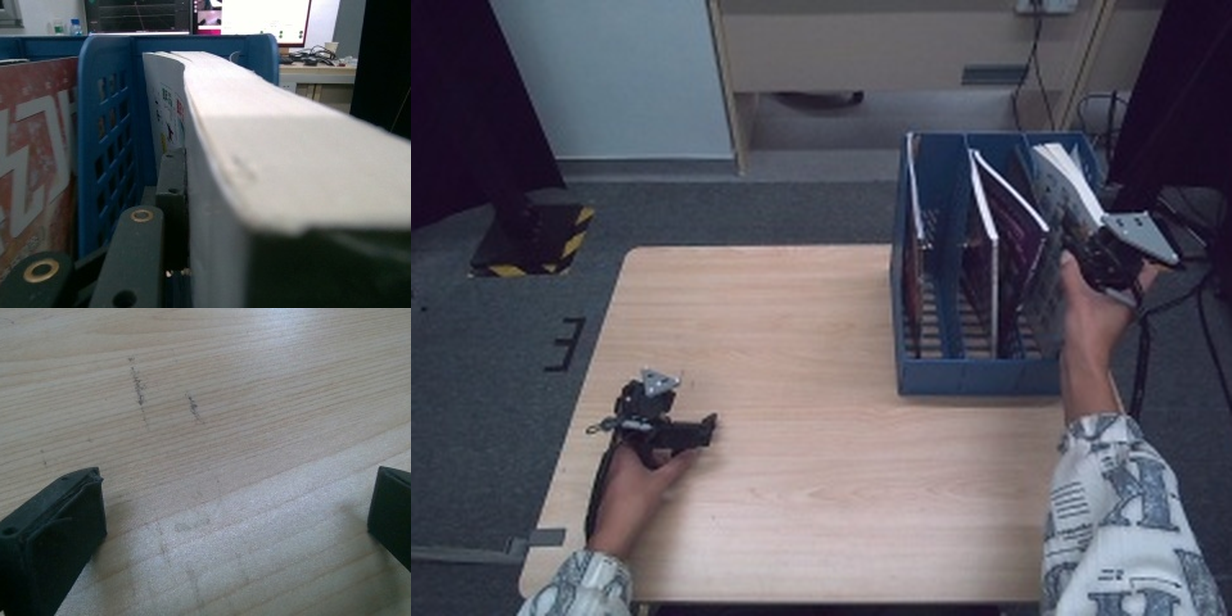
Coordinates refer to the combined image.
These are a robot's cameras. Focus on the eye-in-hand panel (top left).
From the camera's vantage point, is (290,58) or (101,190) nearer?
(101,190)

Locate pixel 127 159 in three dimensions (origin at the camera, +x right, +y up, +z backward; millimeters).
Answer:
(-53, -4, -185)

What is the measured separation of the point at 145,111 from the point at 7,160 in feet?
0.420

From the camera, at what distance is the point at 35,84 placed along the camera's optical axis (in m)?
0.096

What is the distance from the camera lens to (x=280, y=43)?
59.50 inches

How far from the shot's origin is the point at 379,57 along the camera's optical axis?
0.965 meters

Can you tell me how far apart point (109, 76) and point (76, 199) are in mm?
67

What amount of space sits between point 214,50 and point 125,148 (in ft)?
0.297

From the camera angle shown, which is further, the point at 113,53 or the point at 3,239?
the point at 113,53

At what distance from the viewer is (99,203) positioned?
138 mm

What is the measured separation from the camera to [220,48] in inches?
7.60

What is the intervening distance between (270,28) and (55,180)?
1.584 meters

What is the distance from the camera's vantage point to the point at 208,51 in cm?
19.4

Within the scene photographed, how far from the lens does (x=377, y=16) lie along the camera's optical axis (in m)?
0.923

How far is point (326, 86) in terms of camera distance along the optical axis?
1.272 m

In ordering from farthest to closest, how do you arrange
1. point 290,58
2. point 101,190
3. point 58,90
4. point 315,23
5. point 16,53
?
point 315,23
point 290,58
point 16,53
point 101,190
point 58,90

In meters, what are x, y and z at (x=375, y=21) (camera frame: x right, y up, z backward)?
(0.543, 0.426, -0.930)

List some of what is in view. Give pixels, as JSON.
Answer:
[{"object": "thick book", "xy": [299, 174]}]
